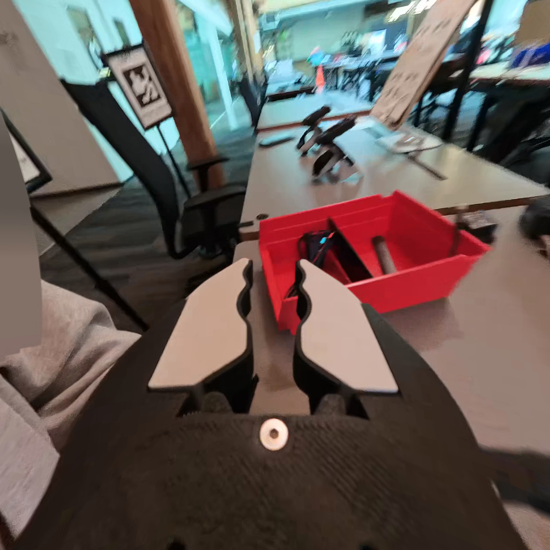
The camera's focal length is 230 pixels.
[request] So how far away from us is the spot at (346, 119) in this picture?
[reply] 70.0cm
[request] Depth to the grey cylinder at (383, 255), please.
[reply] 45.1cm
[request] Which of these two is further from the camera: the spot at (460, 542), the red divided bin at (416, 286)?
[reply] The red divided bin at (416, 286)
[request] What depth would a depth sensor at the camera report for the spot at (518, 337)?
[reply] 31.6cm
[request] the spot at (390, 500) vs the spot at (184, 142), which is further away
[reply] The spot at (184, 142)
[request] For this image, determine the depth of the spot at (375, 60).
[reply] 394.3cm
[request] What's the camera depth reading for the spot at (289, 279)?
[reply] 45.7cm
